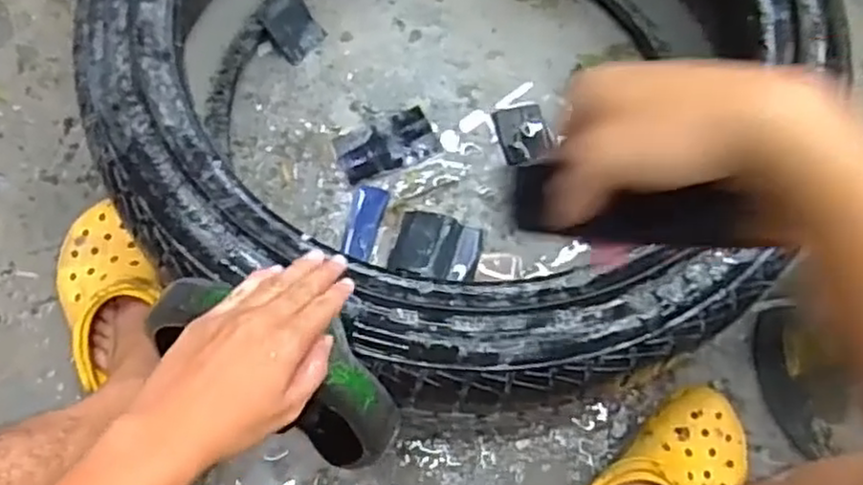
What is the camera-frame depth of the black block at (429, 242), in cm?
78.3
